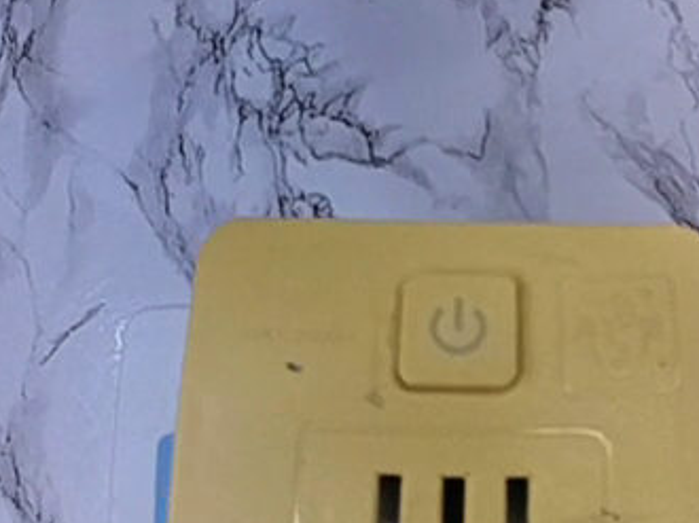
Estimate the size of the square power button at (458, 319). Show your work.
Actual size ≈ 1.2 cm
Opposite edges: (458, 274), (458, 390)
Apparent size = 390 - 274 = 116 px
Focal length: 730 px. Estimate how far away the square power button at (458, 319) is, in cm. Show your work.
Distance from the camera = focal length * actual size / apparent size = 730 * 1.2 / 116 = 7.6 cm
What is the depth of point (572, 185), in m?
0.201
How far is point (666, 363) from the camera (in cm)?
7.2
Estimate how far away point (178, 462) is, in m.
0.069
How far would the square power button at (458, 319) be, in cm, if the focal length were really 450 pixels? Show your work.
Distance from the camera = focal length * actual size / apparent size = 450 * 1.2 / 116 = 4.7 cm
